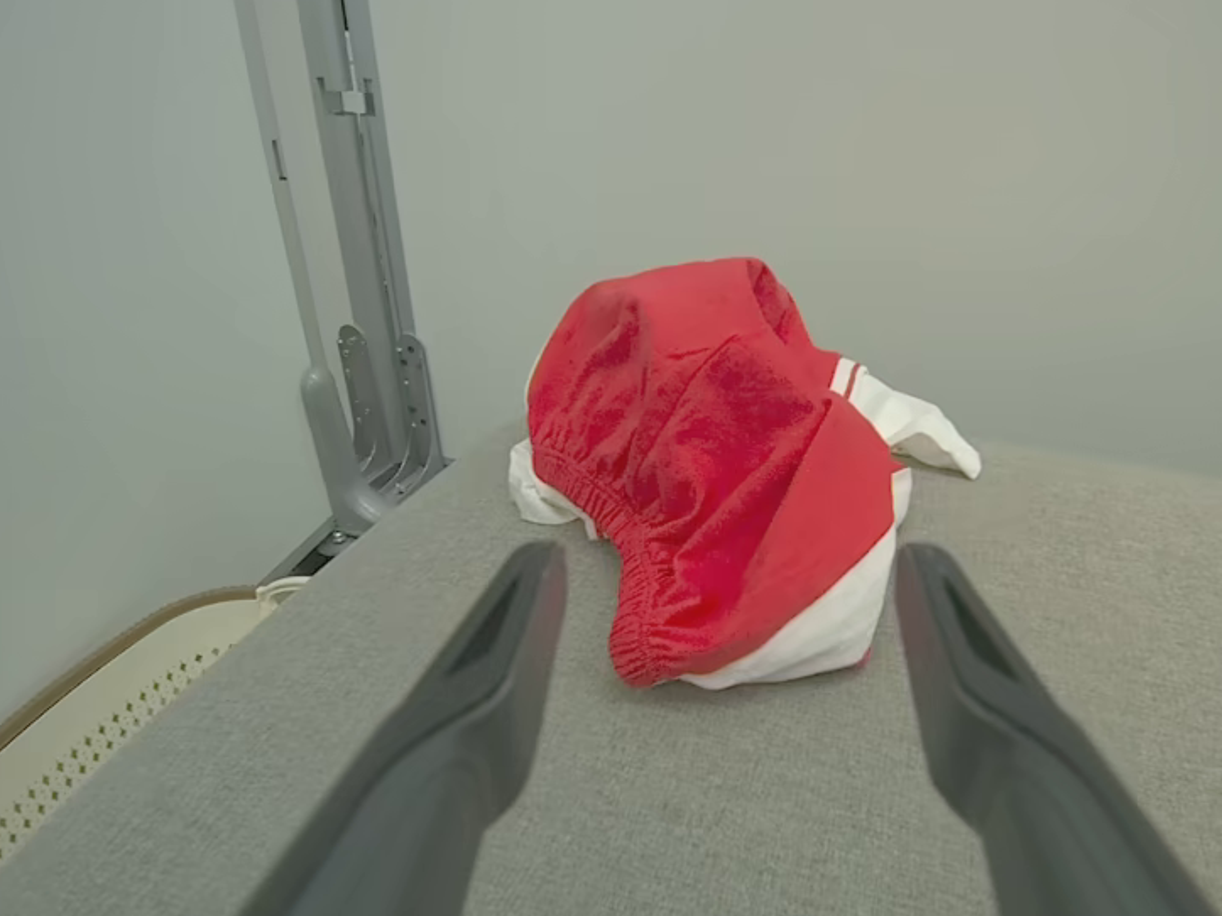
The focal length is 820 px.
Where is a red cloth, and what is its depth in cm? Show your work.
Location: (700, 441)
Edges: (578, 508), (846, 399)
Apparent size = sqrt((846 - 578)^2 + (508 - 399)^2) = 289 px
Real size ≈ 12.4 cm
Distance from the camera = focal length * real size / apparent size = 820 * 12.4 / 289 = 35.2 cm
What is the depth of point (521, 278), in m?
0.815
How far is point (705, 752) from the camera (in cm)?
27.8
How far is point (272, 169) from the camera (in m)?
0.680
